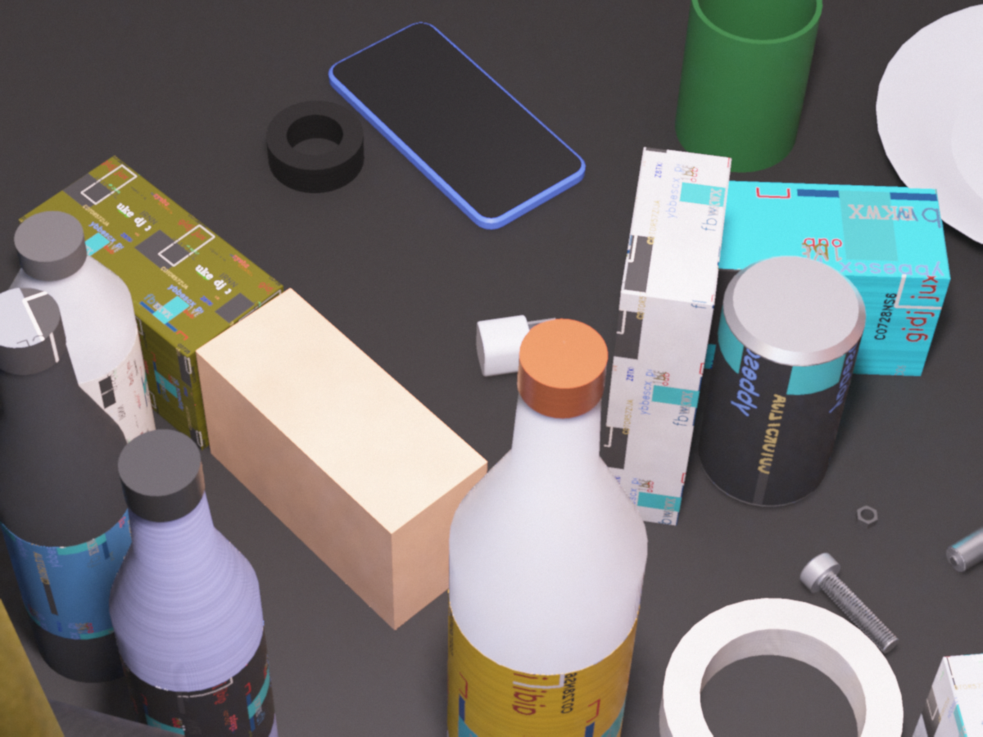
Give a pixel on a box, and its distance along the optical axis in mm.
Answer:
[664, 326], 886 mm

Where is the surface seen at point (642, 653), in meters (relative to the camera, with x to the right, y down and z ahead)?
(0.072, 0.135, 0.959)

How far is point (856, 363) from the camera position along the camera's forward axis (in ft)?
3.473

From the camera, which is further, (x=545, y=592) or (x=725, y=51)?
(x=725, y=51)

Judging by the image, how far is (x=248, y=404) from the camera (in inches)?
37.22

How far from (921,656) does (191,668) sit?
36.2 cm

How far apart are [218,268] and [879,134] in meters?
0.411

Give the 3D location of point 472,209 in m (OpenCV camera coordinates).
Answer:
(-0.011, -0.088, 1.122)

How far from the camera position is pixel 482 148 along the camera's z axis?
45.31 inches

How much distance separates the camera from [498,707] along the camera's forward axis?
808 mm

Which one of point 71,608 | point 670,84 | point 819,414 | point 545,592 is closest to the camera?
point 545,592

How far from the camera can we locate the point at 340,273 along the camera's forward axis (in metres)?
1.101

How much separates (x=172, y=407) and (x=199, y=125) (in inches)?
8.65

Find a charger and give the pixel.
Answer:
[501, 343]

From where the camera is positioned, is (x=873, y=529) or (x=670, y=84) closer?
(x=873, y=529)

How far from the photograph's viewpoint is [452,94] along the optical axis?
3.863 feet

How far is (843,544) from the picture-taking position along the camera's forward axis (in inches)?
39.33

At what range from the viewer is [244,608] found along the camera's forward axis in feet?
2.625

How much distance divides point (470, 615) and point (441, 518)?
156mm
